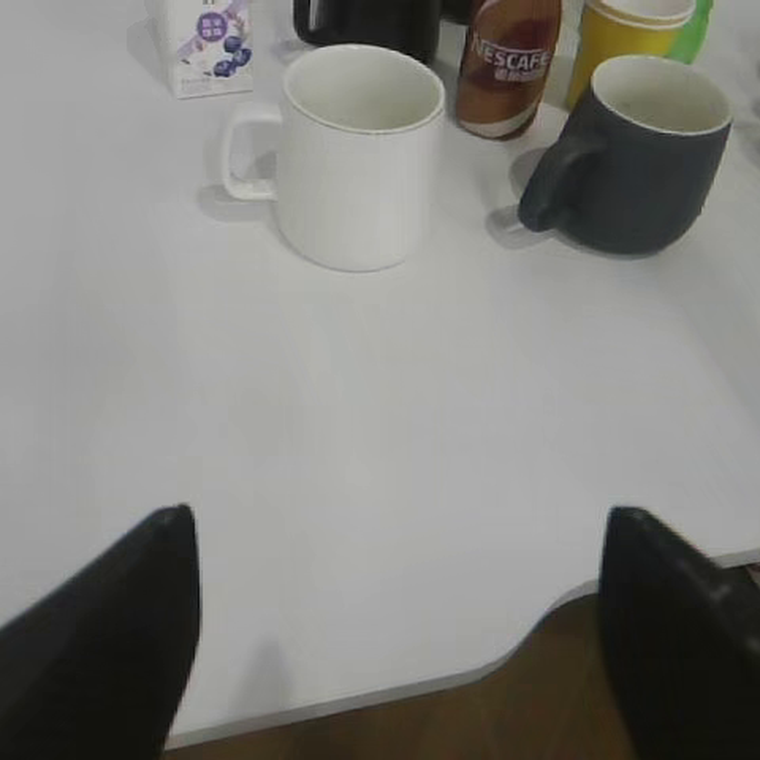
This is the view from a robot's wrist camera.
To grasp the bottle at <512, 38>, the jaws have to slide right.
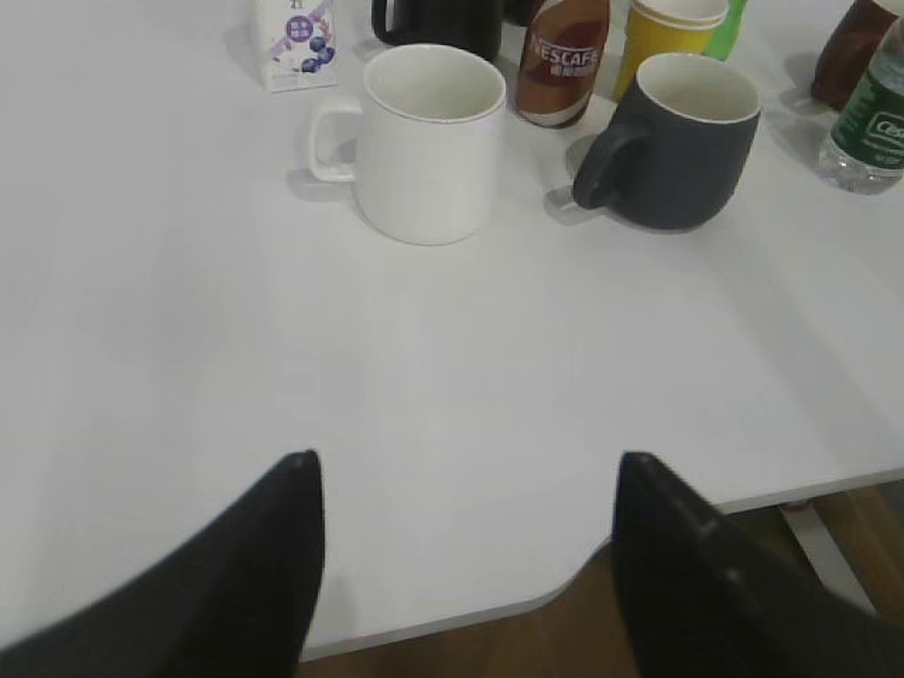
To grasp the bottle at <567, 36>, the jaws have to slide right.
